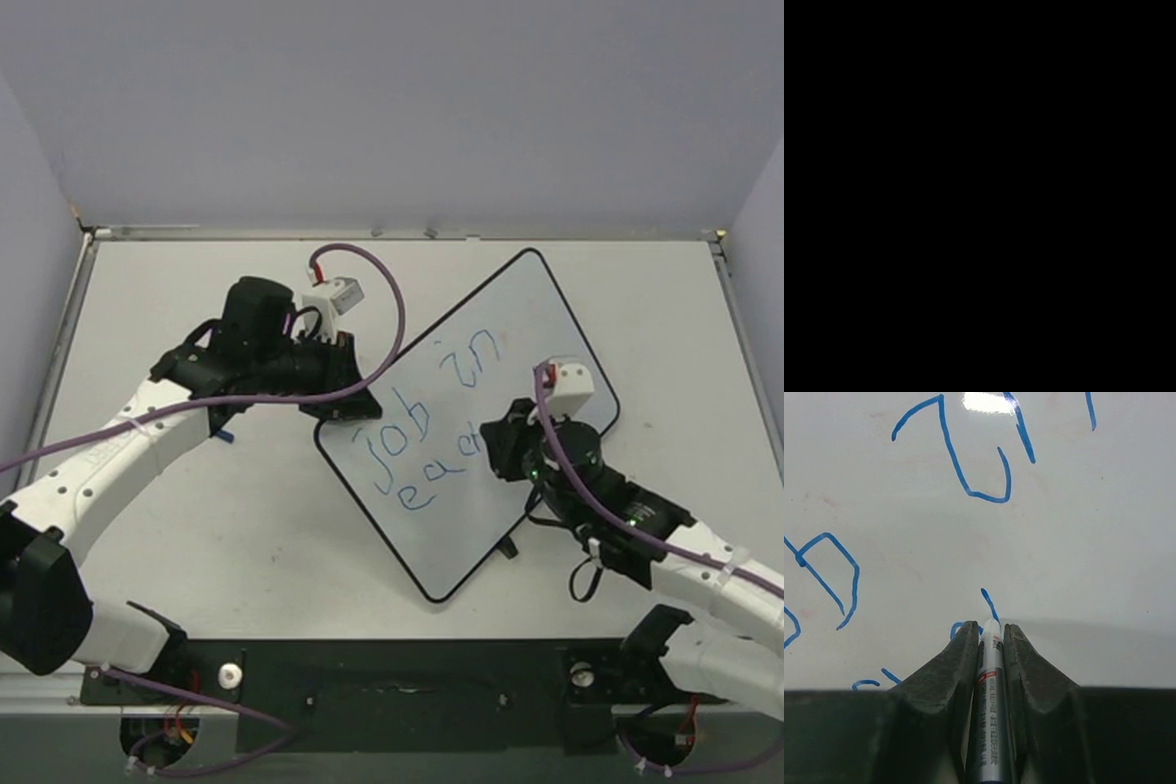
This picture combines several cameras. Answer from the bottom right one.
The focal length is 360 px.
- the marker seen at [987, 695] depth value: 3.8 inches
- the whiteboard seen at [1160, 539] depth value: 7.0 inches
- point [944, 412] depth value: 6.2 inches
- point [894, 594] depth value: 7.1 inches
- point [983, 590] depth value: 7.2 inches
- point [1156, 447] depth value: 6.4 inches
